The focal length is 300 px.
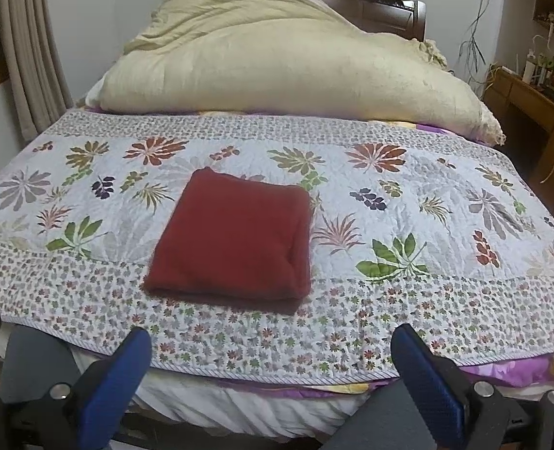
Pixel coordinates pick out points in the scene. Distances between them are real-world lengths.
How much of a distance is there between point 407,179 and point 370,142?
0.195 metres

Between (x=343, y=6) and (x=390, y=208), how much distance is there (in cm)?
183.4

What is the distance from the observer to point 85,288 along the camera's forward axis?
0.408 metres

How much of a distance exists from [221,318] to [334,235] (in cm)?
24.1

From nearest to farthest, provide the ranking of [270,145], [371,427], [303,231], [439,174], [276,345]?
[371,427] < [276,345] < [303,231] < [439,174] < [270,145]

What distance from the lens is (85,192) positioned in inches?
22.81

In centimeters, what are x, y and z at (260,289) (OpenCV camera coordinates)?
(-2.2, 8.6, 38.8)

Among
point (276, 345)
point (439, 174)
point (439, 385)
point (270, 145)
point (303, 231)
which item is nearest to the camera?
point (439, 385)

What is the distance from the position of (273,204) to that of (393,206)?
0.255 m

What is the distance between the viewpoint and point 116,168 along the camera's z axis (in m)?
0.660

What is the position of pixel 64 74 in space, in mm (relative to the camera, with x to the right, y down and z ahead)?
(-1244, -917, 1248)

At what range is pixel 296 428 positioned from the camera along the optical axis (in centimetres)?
37.4

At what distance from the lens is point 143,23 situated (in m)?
1.763

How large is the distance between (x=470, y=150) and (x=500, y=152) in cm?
20.3

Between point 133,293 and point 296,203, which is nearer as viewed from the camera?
point 133,293

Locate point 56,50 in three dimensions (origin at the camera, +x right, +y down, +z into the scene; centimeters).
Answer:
(-115.4, -95.3, 103.1)

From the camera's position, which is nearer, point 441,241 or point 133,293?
point 133,293

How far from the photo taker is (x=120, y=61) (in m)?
0.859

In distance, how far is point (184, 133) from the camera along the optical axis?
2.722 ft

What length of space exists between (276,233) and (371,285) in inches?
6.67

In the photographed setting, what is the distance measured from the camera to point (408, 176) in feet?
2.187

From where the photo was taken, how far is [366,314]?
40.7cm

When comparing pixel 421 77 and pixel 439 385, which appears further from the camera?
pixel 421 77
